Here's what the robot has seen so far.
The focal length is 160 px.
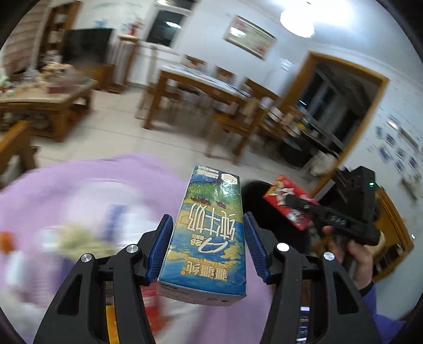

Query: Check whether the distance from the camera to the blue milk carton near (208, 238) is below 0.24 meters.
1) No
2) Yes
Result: 2) Yes
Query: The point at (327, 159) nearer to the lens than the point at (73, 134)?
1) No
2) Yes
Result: 1) No
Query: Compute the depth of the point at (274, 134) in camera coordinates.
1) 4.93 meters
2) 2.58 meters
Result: 2) 2.58 meters
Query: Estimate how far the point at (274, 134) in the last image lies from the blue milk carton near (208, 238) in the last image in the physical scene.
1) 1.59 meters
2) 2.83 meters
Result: 2) 2.83 meters
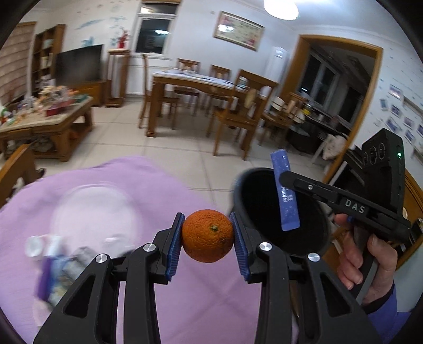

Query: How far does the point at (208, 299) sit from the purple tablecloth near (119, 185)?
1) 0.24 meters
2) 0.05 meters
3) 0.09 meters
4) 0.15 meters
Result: 1) 0.24 meters
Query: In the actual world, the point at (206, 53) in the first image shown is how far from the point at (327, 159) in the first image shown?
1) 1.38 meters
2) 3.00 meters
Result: 2) 3.00 meters
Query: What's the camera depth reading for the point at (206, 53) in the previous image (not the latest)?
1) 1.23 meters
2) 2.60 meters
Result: 2) 2.60 meters
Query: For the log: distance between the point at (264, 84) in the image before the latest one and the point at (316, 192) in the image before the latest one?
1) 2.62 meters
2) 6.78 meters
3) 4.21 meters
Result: 1) 2.62 meters
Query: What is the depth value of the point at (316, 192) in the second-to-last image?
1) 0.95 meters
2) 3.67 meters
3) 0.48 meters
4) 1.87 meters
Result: 4) 1.87 meters
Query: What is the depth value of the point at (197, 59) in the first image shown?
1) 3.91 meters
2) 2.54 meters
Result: 2) 2.54 meters
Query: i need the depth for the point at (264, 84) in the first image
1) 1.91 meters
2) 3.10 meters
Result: 2) 3.10 meters
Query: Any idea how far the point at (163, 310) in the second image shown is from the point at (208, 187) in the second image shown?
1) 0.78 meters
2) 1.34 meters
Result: 2) 1.34 meters
